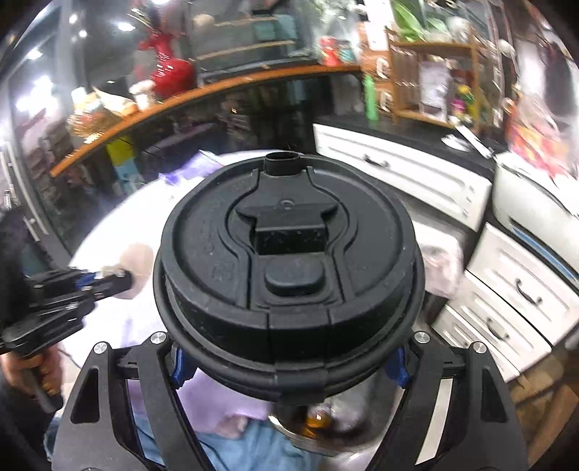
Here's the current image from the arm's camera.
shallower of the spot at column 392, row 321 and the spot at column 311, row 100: The spot at column 392, row 321.
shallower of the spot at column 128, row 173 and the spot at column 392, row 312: The spot at column 392, row 312.
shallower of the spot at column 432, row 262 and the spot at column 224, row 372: The spot at column 224, row 372.
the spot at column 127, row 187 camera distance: 42.9 inches.
